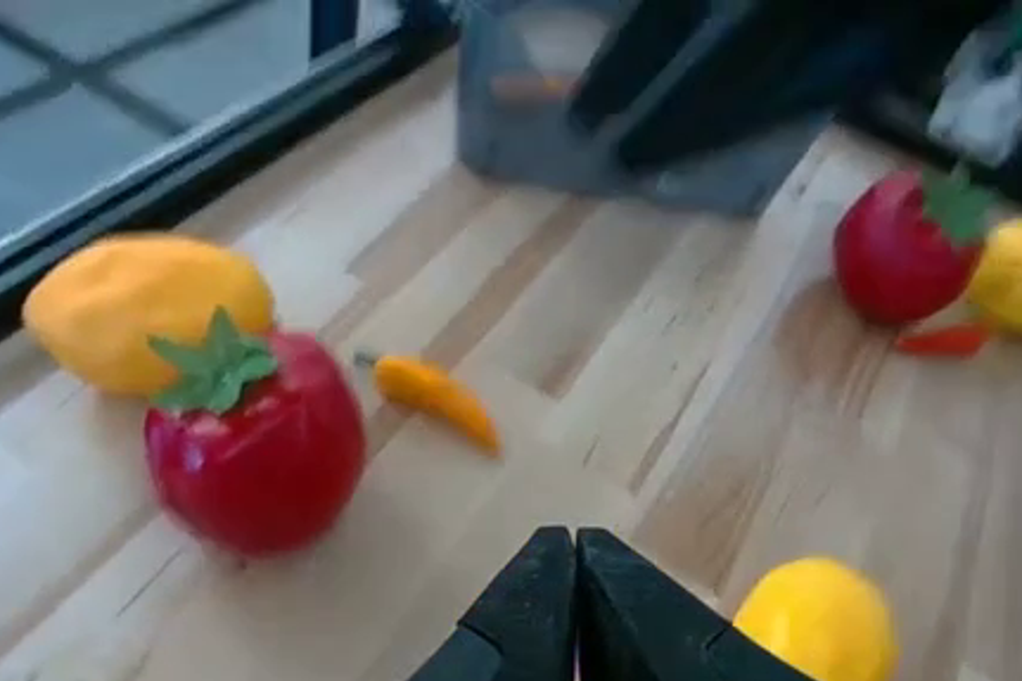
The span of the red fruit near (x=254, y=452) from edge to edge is 6.2 centimetres.
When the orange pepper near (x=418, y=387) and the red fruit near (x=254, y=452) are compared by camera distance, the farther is the orange pepper.
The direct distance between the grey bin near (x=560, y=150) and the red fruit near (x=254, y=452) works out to 24.9 centimetres.
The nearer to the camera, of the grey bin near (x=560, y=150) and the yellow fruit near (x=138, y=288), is the yellow fruit.
